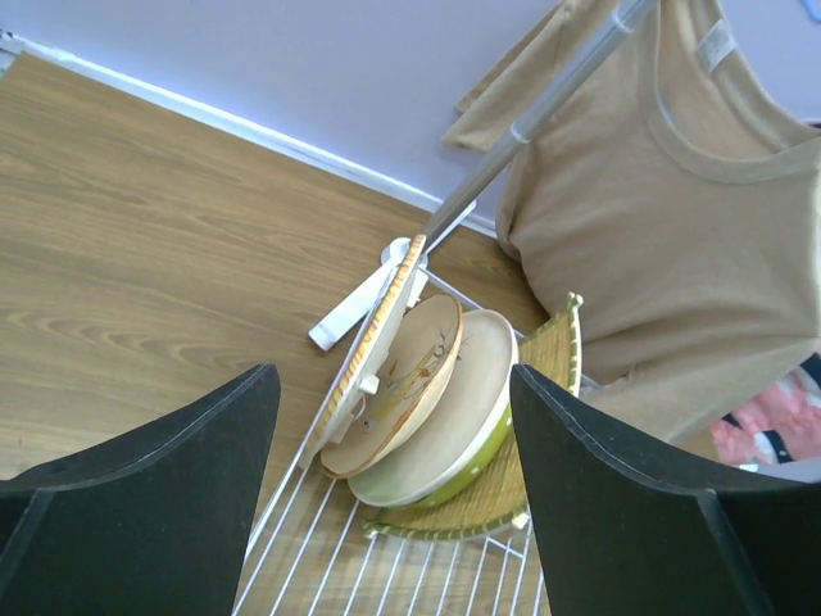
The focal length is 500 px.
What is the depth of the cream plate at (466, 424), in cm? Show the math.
Physical size ≈ 17.0 cm
Opposite edges: (393, 506), (515, 334)
Size in the image = √((515 - 393)² + (506 - 334)²) = 211 px
Depth = focal length · physical size / size in the image = 500 · 17.0 / 211 = 40.3 cm
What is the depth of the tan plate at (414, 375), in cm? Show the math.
Physical size ≈ 16.9 cm
Opposite edges: (349, 475), (456, 301)
Size in the image = √((456 - 349)² + (475 - 301)²) = 204 px
Depth = focal length · physical size / size in the image = 500 · 16.9 / 204 = 41.4 cm
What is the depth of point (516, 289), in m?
0.770
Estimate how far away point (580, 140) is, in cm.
55.5
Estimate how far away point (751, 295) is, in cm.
39.2
